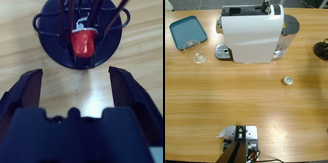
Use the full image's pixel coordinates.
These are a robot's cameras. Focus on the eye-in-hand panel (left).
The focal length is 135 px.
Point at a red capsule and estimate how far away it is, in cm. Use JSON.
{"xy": [84, 43], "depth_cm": 14.2}
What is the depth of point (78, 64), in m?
0.174
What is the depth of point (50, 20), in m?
0.172
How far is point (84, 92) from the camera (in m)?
0.180
